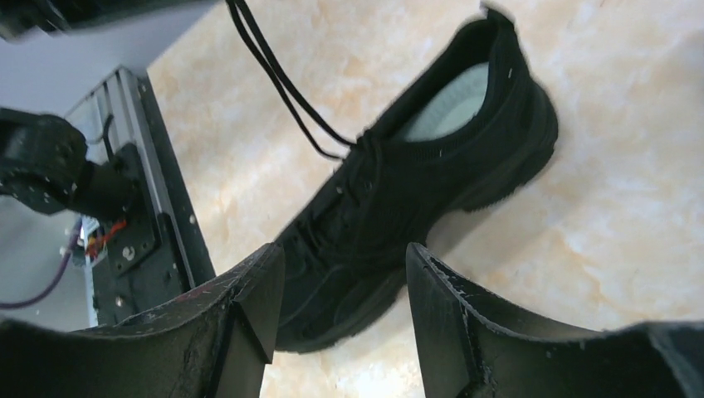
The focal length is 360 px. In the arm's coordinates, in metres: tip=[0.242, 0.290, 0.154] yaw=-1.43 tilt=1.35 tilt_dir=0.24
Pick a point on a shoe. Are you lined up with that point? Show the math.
Shoe: at (456, 145)
Spot straight below the gripper: (421, 308)
Offset right in the image ≈ 0.048 m
Offset up in the image ≈ 0.073 m
Image right, in the arm's axes = (cos(yaw), sin(yaw)) = (cos(-1.43), sin(-1.43)) = (0.140, -0.990)
Image up, in the arm's axes = (-sin(yaw), cos(yaw)) = (0.990, 0.140)
Move = offset right × image right + offset up × image up = 0.048 × (0.140, -0.990) + 0.073 × (0.990, 0.140) = (0.079, -0.037) m
Goal = tip + move = (0.242, 0.290) + (0.079, -0.037) = (0.321, 0.253) m
Distance to move = √(0.079² + (-0.037)²) = 0.087 m
Lined up (within 0.02 m)? 0.087 ≥ 0.02, so no
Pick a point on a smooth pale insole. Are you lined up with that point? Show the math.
Smooth pale insole: at (453, 107)
Spot straight below the gripper: (421, 308)
Offset right in the image ≈ 0.049 m
Offset up in the image ≈ 0.126 m
Image right, in the arm's axes = (cos(yaw), sin(yaw)) = (cos(-1.43), sin(-1.43)) = (0.140, -0.990)
Image up, in the arm's axes = (-sin(yaw), cos(yaw)) = (0.990, 0.140)
Move = offset right × image right + offset up × image up = 0.049 × (0.140, -0.990) + 0.126 × (0.990, 0.140) = (0.132, -0.031) m
Goal = tip + move = (0.242, 0.290) + (0.132, -0.031) = (0.374, 0.259) m
Distance to move = √(0.132² + (-0.031)²) = 0.136 m
Lined up (within 0.02 m)? 0.136 ≥ 0.02, so no
